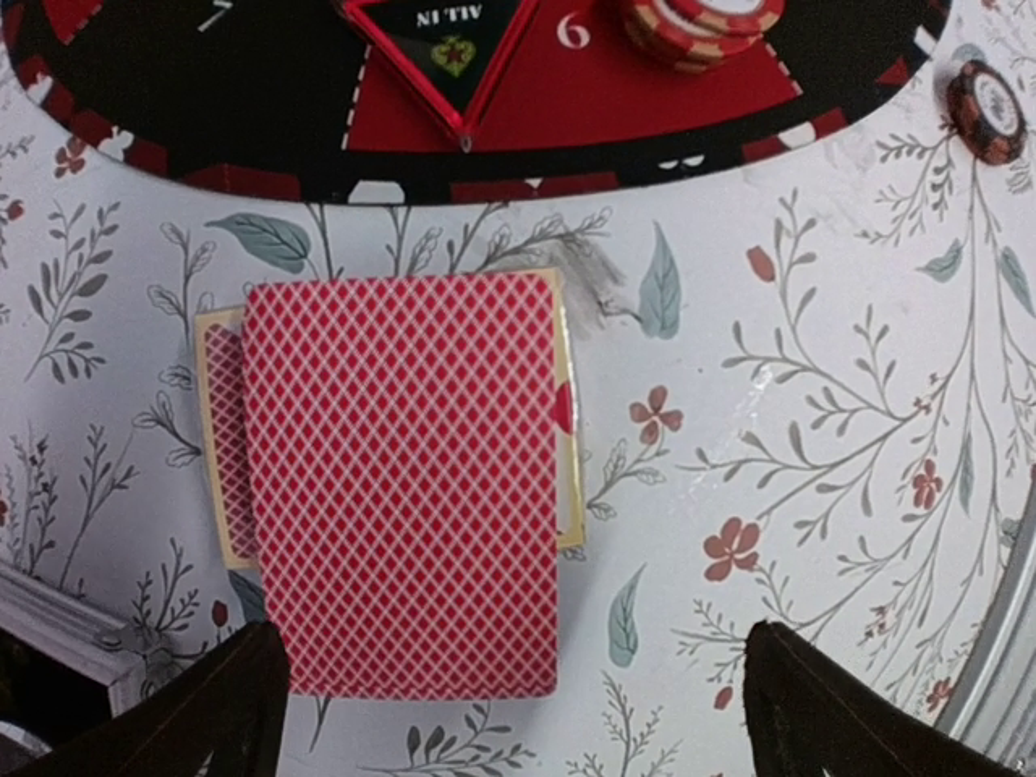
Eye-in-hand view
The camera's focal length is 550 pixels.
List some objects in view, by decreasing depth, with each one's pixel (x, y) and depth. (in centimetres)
- black red game mat: [279, 99]; 13.7 cm
- red triangular all-in button: [454, 54]; 13.6 cm
- red playing card: [220, 366]; 12.0 cm
- red playing card: [402, 442]; 10.5 cm

